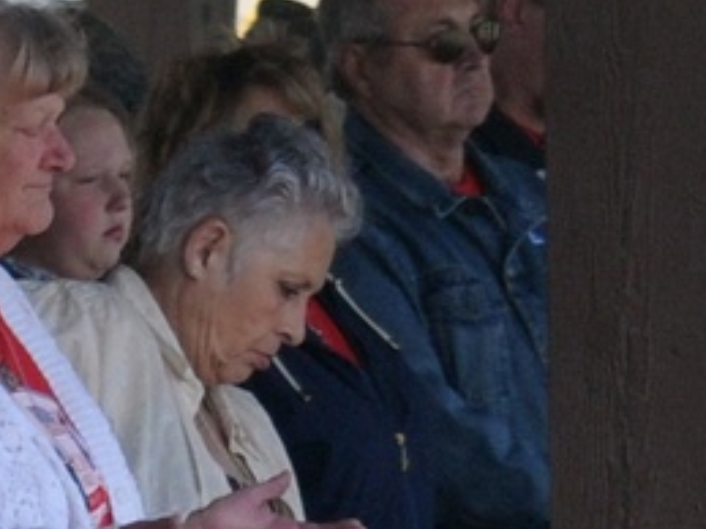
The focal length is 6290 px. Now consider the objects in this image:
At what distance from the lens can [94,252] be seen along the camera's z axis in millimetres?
8745

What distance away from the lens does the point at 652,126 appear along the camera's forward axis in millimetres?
6869

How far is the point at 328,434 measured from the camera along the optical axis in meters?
9.13

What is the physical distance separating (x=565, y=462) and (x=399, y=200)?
10.5 feet

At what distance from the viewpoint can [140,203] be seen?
9.10 meters

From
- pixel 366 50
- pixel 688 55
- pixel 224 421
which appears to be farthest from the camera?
pixel 366 50

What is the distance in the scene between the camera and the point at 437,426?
9773mm

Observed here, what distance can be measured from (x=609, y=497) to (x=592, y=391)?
0.12m

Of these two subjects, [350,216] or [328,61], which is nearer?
[350,216]

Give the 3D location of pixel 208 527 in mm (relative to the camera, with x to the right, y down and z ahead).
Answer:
(-168, 306, 7322)

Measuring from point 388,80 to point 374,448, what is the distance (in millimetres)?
1529

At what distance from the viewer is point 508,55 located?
1107 cm

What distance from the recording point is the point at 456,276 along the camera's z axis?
10076 millimetres

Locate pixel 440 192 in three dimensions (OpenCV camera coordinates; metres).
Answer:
(0.14, -0.12, 10.25)

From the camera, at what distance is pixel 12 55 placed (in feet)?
26.1

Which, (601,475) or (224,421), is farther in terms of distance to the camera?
(224,421)

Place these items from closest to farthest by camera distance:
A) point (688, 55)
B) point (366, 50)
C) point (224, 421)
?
1. point (688, 55)
2. point (224, 421)
3. point (366, 50)

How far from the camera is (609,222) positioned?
6920 millimetres

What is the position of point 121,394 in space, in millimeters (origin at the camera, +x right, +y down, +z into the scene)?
(-312, 174, 8467)

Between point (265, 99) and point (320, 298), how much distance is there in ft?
1.43

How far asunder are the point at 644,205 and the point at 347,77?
12.5 feet

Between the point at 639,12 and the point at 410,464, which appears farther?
the point at 410,464

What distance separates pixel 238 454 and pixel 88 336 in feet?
1.19
